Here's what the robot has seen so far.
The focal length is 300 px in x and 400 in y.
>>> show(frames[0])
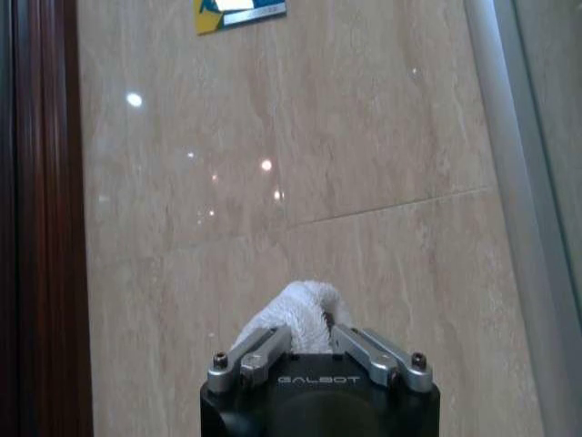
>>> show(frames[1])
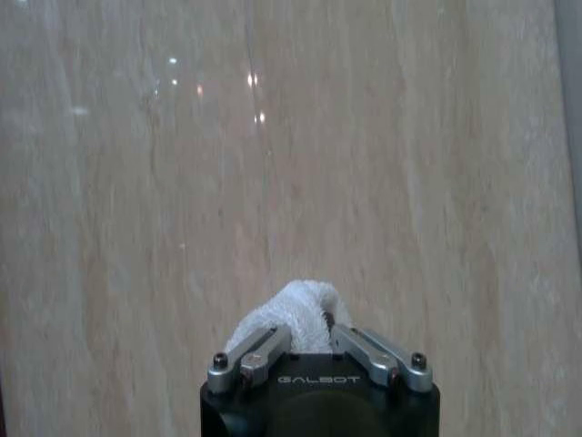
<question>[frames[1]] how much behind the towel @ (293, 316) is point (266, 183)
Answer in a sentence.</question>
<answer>With the towel @ (293, 316) set to zero depth, point (266, 183) sits at 0.069 m.</answer>
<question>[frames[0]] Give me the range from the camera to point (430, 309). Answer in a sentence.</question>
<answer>Point (430, 309) has a depth from the camera of 0.323 m.</answer>
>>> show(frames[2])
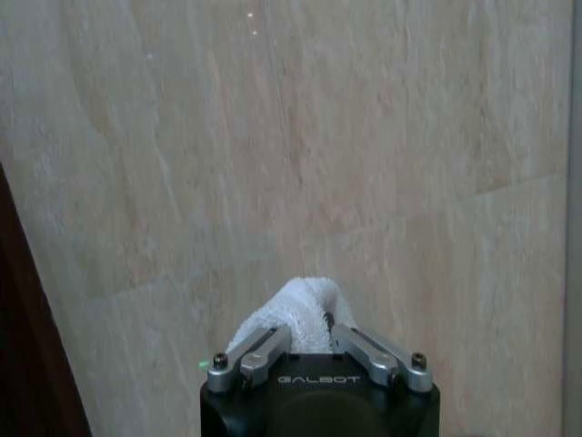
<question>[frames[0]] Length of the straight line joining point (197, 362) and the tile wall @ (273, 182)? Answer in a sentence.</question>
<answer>distance from point (197, 362) to the tile wall @ (273, 182) is roughly 0.176 m</answer>
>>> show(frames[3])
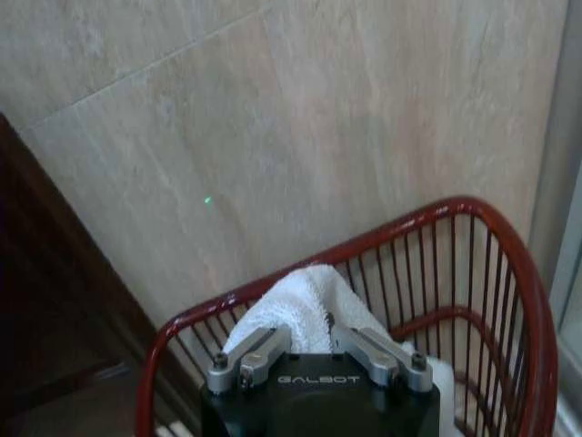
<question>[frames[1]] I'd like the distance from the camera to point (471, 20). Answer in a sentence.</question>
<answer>The z-distance from the camera to point (471, 20) is 0.230 m.</answer>
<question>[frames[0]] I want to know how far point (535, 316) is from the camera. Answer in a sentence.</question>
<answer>From the lens, point (535, 316) is about 0.308 m away.</answer>
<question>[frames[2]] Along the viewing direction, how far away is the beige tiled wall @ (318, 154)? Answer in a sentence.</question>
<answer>From the lens, the beige tiled wall @ (318, 154) is about 0.243 m away.</answer>
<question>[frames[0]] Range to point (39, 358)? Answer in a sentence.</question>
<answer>Relative to the camera, point (39, 358) sits at a depth of 0.325 m.</answer>
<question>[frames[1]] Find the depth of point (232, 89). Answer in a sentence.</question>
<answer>Point (232, 89) lies at roughly 0.236 m from the camera.</answer>
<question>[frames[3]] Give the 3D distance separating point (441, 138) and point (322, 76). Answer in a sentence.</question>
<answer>The vector from point (441, 138) to point (322, 76) has a length of 0.137 m.</answer>
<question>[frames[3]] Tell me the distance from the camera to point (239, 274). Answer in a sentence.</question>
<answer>Point (239, 274) is at a depth of 0.355 m.</answer>
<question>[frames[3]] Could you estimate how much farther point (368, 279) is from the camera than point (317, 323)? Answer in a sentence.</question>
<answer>The range offset of point (368, 279) beyond point (317, 323) is 0.202 m.</answer>
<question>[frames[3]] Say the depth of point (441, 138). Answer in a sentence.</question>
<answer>Point (441, 138) has a depth from the camera of 0.307 m.</answer>
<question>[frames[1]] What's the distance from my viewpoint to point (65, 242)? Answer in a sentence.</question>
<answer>From where the picture was taken, point (65, 242) is about 0.241 m away.</answer>
